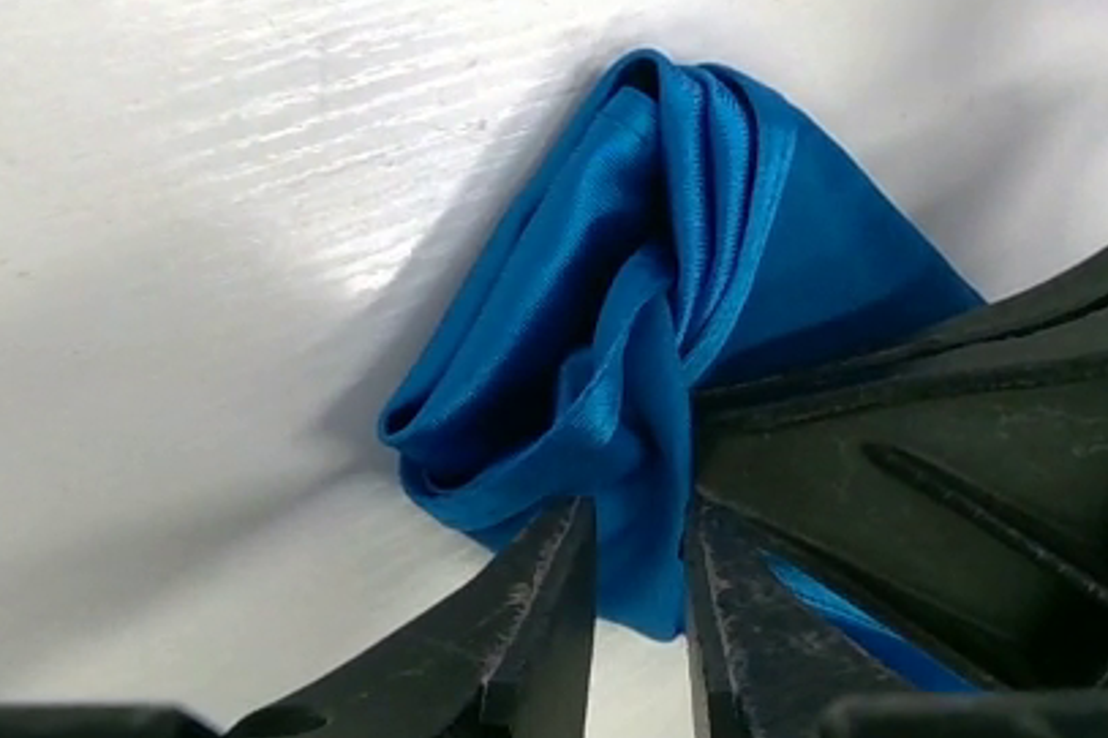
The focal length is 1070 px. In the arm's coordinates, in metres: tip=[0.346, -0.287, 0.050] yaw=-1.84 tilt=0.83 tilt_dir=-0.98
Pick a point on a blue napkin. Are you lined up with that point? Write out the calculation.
Blue napkin: at (692, 238)
Where the gripper would land, going straight down: (589, 489)
Gap right in the picture ≈ 0.018 m
Gap up in the picture ≈ 0.036 m
Picture right, in the arm's axes = (cos(yaw), sin(yaw)) = (cos(-1.84), sin(-1.84)) = (-0.266, -0.964)
Picture up, in the arm's axes = (-sin(yaw), cos(yaw)) = (0.964, -0.266)
Move = gap right * picture right + gap up * picture up = 0.018 * (-0.266, -0.964) + 0.036 * (0.964, -0.266) = (0.030, -0.027) m
Goal = tip + move = (0.346, -0.287) + (0.030, -0.027) = (0.376, -0.314) m
Distance to move = sqrt(0.030^2 + (-0.027)^2) = 0.040 m
Lined up (within 0.02 m)? 0.040 >= 0.02, so no
